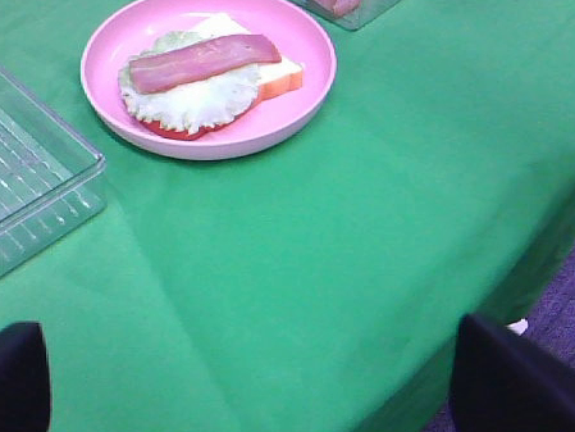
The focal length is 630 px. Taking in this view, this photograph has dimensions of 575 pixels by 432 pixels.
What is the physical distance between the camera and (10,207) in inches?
17.69

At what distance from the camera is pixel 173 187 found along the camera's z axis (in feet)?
1.539

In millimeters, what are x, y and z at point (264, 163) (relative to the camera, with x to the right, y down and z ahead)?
(-18, -41, 489)

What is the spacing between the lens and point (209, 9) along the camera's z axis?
58.3 centimetres

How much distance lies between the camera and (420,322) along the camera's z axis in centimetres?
41.6

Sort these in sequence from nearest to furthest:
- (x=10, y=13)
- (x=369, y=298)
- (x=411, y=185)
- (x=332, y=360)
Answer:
(x=332, y=360)
(x=369, y=298)
(x=411, y=185)
(x=10, y=13)

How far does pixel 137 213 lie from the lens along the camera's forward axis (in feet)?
1.486

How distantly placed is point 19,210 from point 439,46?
399mm

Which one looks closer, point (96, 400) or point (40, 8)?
point (96, 400)

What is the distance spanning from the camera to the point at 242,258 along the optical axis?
43.3 centimetres

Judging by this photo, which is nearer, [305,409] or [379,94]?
[305,409]

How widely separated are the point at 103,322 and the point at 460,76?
36.9 cm

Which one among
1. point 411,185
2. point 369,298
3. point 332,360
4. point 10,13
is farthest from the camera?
point 10,13

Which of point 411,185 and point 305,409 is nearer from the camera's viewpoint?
point 305,409

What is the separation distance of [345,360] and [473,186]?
0.177 metres

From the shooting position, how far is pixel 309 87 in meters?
0.533

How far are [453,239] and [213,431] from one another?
0.213 meters

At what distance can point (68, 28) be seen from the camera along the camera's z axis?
0.589m

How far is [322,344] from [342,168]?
150 millimetres

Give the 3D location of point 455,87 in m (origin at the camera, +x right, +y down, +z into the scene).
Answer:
(0.144, -0.111, 0.555)

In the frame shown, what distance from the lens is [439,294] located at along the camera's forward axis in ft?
1.412

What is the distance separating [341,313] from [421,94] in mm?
230

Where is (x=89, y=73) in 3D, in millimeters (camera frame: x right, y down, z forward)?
(-163, -117, 508)
